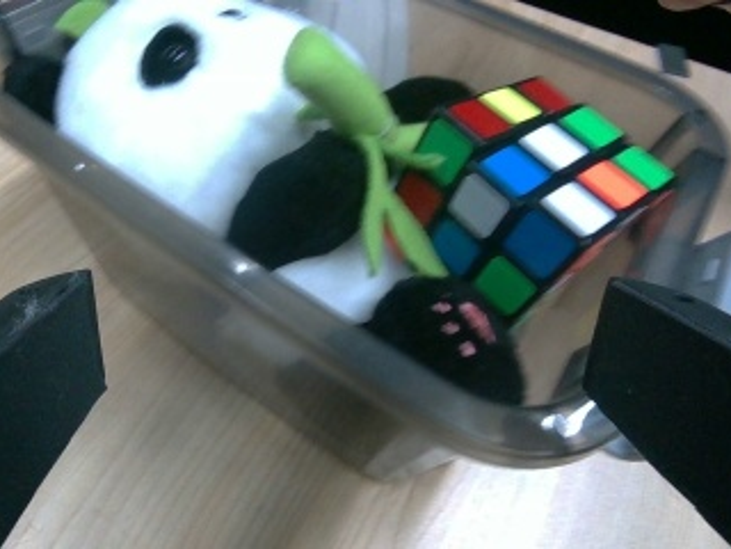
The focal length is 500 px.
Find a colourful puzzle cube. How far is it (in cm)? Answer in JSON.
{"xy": [540, 184], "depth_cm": 12.9}
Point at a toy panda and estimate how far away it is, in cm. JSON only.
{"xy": [197, 83], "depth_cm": 16.1}
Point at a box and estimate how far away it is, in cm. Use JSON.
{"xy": [284, 371], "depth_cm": 17.0}
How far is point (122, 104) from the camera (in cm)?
16.2
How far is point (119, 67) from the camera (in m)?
0.17
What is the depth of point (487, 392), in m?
0.12
